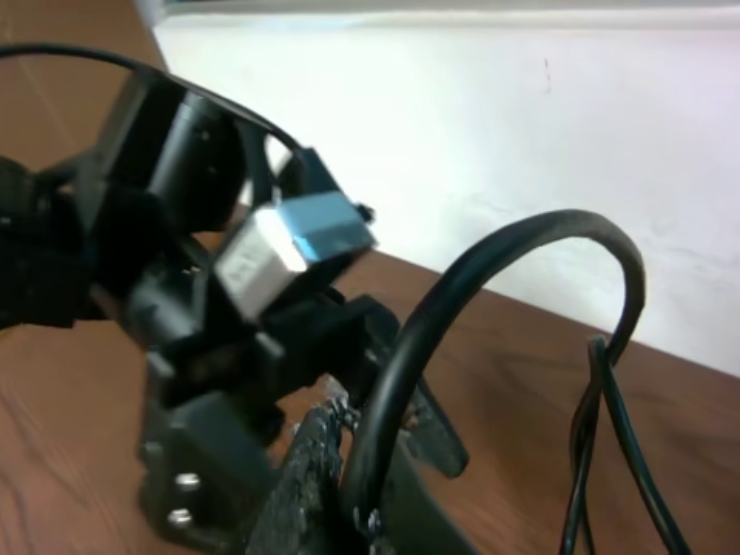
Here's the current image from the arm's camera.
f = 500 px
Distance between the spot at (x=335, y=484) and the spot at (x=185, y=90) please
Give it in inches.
Around 8.1 in, point to point.
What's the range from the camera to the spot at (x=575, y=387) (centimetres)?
It's 58.1 cm away.
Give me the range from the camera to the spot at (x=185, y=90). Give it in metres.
The depth is 0.220 m.
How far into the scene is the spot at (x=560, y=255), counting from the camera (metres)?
About 0.608 m.
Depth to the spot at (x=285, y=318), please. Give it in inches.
The spot at (x=285, y=318) sits about 8.4 in away.
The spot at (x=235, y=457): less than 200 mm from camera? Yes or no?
yes
